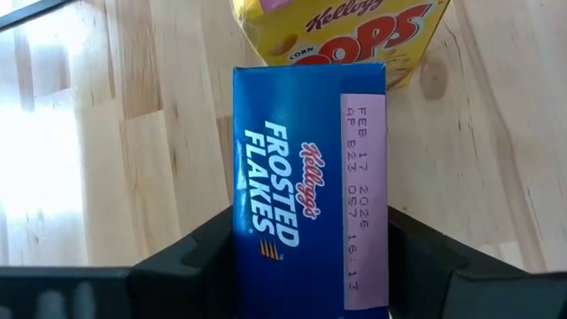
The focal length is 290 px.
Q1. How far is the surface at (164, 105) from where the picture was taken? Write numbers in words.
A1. Two hundred thirty-two millimetres.

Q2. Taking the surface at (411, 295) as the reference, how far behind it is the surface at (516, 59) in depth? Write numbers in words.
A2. One hundred two millimetres.

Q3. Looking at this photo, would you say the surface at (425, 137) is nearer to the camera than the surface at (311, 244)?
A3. No.

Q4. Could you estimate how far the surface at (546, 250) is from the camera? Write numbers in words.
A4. One hundred sixty-four millimetres.

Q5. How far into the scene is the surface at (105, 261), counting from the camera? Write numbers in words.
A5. Two hundred thirty-five millimetres.

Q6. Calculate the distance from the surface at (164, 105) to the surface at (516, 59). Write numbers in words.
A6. Two hundred forty-seven millimetres.

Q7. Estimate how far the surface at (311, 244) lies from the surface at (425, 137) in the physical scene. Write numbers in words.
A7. One hundred forty-three millimetres.

